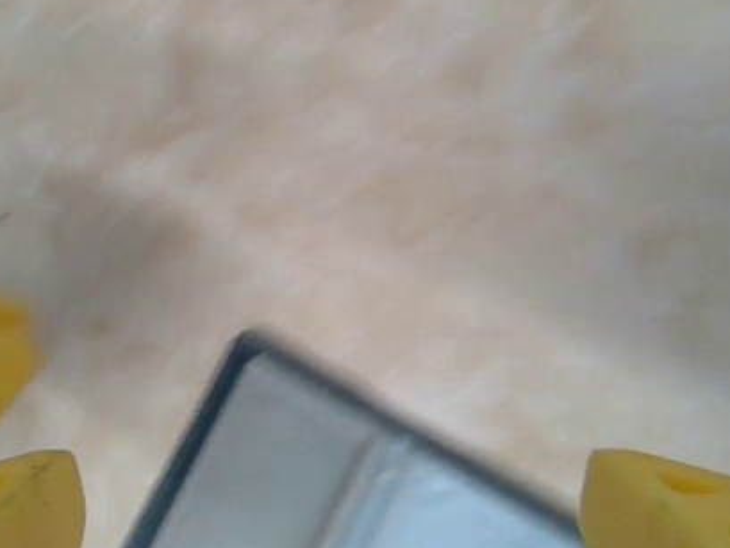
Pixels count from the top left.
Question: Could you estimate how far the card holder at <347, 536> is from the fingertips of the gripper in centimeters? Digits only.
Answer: 15.1

